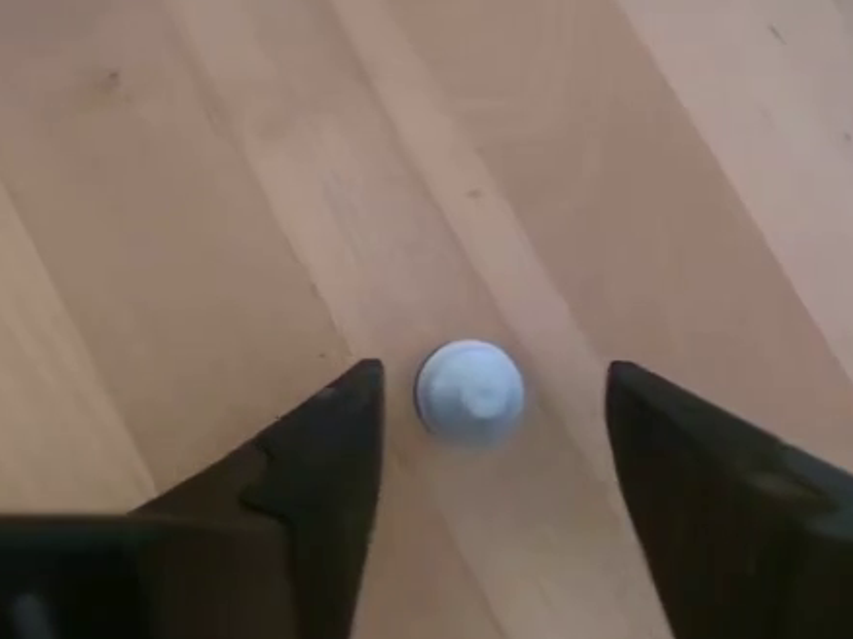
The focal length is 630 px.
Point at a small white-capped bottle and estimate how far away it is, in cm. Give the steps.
Pixel: (468, 390)
Opposite edges: (413, 392), (524, 392)
Size in pixels = 524 - 413 = 111 px
Actual size ≈ 2.3 cm
Distance = focal length * actual size / size in pixels = 630 * 2.3 / 111 = 13.1 cm
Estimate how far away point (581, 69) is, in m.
0.144
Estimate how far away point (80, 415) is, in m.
0.128
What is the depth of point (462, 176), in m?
0.139
